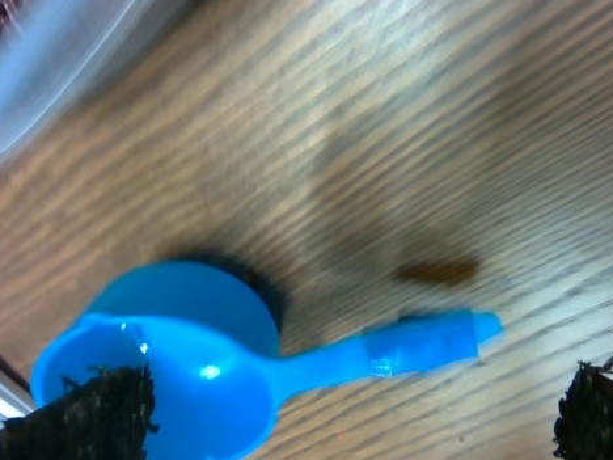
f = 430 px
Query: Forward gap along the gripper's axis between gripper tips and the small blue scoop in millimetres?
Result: 49 millimetres in the pointing direction.
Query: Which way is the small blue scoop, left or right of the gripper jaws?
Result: left
